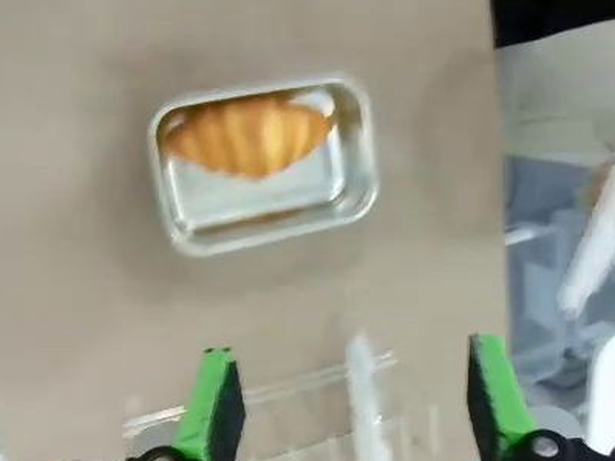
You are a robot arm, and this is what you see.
The container at pixel (217,212) is roughly 0.14 meters across.
The croissant at pixel (251,136) sits 0.46 meters from the camera.
The container at pixel (217,212) lies at roughly 0.49 meters from the camera.
